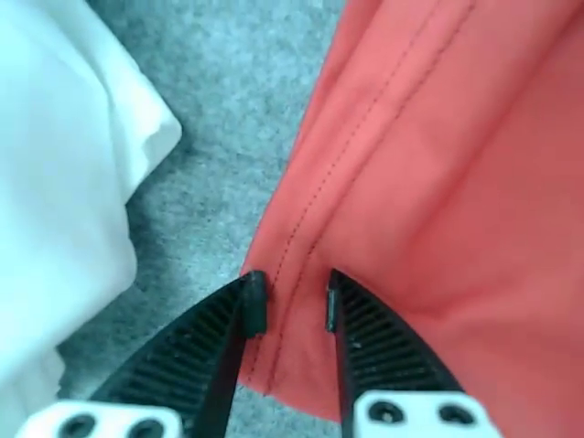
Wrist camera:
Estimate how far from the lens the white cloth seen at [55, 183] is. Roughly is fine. Approx. 8 cm.
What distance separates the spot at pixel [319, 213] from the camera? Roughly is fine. Approx. 11 cm.
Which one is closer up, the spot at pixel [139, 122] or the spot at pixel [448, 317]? The spot at pixel [139, 122].
